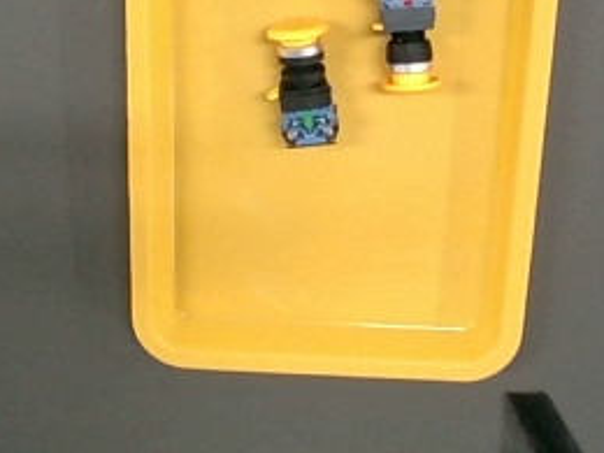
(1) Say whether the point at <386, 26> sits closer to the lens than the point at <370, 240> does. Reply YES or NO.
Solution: YES
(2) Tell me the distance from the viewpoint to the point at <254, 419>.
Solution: 27 inches
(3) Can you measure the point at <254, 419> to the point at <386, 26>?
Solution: 12 inches
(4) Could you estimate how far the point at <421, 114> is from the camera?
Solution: 24 inches
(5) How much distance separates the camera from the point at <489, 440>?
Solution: 27 inches
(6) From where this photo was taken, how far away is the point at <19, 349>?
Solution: 26 inches
